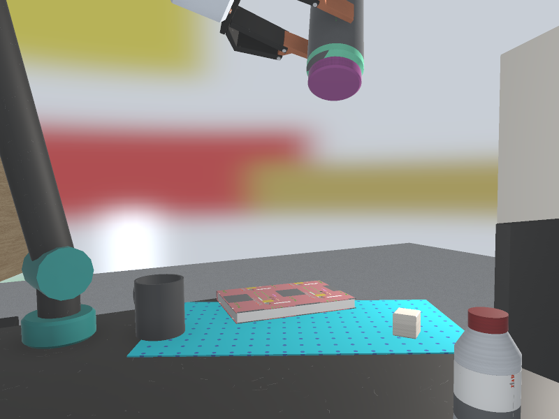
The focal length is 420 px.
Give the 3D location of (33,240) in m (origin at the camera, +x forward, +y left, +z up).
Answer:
(0.547, 0.320, -0.040)

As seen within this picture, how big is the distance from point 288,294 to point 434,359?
0.288 meters

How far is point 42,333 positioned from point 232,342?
24.3 cm

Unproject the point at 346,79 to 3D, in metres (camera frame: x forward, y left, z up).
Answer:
(0.440, -0.070, 0.136)

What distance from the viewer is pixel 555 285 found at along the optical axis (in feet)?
6.340

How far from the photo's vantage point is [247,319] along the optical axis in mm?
638

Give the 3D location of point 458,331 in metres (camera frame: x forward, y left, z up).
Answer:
(0.588, -0.250, -0.170)

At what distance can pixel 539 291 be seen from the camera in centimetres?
187.8

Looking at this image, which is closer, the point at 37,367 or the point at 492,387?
the point at 492,387

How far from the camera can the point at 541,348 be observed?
6.262 ft

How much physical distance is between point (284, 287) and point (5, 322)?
1.269m

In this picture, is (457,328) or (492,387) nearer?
(492,387)

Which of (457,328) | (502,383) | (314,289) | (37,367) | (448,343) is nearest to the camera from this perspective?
(502,383)

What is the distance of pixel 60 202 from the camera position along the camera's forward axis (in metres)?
0.571

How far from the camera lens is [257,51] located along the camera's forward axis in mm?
492

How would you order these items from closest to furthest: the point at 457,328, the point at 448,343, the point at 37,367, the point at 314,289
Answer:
the point at 37,367 < the point at 448,343 < the point at 457,328 < the point at 314,289

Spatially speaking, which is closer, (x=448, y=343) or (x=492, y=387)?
(x=492, y=387)

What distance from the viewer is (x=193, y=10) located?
1.454 ft

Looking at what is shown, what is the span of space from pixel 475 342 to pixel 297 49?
0.355 meters

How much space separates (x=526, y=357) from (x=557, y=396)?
1.729 m

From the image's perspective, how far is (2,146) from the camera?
0.524 metres

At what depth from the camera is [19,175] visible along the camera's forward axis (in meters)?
0.530

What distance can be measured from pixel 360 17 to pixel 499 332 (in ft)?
1.130
